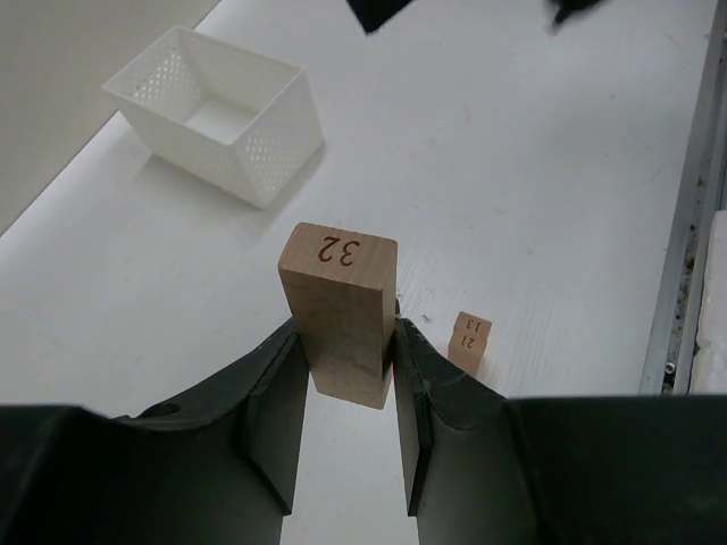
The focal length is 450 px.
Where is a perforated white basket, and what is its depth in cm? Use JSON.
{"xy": [225, 110], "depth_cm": 57.8}
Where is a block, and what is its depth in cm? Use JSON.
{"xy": [470, 334], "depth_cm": 31.8}
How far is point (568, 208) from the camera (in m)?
0.44
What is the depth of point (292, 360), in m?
0.12
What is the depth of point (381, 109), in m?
0.55
